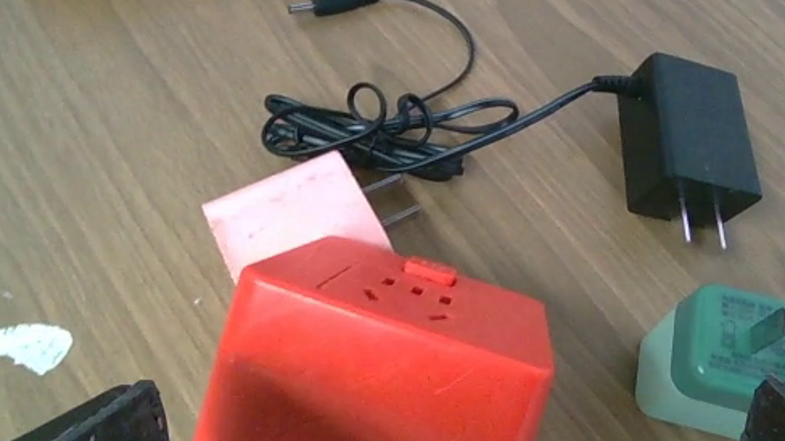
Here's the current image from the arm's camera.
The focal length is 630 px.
Operator: If I add a logo on one half, which half makes it overlap the green plug located at (x=726, y=338), left or right?
Robot: Right.
Operator: Poking the black adapter located at (x=689, y=161) so it moves away from the image's vertical centre line: left or right side?
Robot: Left.
Operator: Which word wrongly describes where the black adapter located at (x=689, y=161) is relative to the red cube socket adapter located at (x=382, y=379), right or left?
Robot: Left.
Operator: If the screen darkens row by row starting at the top, which of the red cube socket adapter located at (x=382, y=379) or the black adapter located at (x=689, y=161) goes dark first?
Robot: The black adapter.
Operator: Pulled directly away from the camera, would the black adapter located at (x=689, y=161) lead the way ahead of the red cube socket adapter located at (x=382, y=379)?
Robot: Yes.
Operator: If the red cube socket adapter located at (x=382, y=379) started tipping sideways toward the green plug located at (x=726, y=338), which side of the red cube socket adapter located at (x=382, y=379), right or left as the camera sees it, would need a brace?
Robot: Right.
